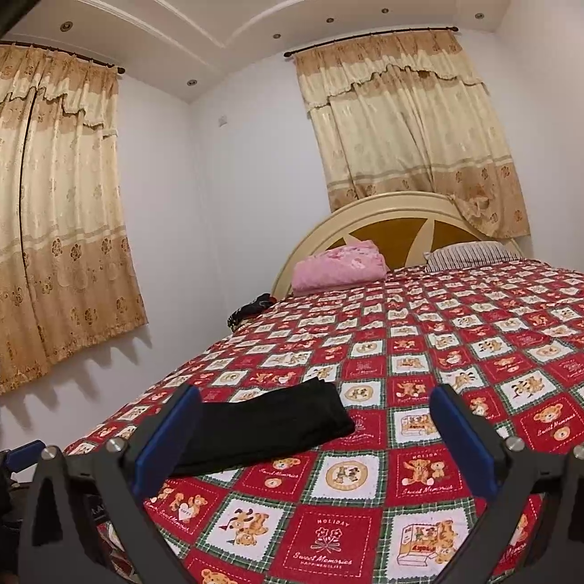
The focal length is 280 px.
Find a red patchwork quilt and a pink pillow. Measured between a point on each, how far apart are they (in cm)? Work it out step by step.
Red patchwork quilt: at (490, 327), depth: about 54.8 cm
Pink pillow: at (345, 266), depth: about 155.4 cm
Offset in the image plane: about 36.1 cm
Depth offset = 155.4 - 54.8 = 100.6 cm
Distance = sqrt(offset in the image plane^2 + depth offset^2) = sqrt(36.1^2 + 100.6^2) = 106.9 cm
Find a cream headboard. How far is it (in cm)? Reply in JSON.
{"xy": [407, 223], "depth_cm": 172.1}
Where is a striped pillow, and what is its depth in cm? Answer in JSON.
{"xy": [475, 254], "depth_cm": 136.6}
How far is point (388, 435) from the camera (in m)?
0.333
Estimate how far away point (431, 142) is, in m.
1.563
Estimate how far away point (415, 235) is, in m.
1.723
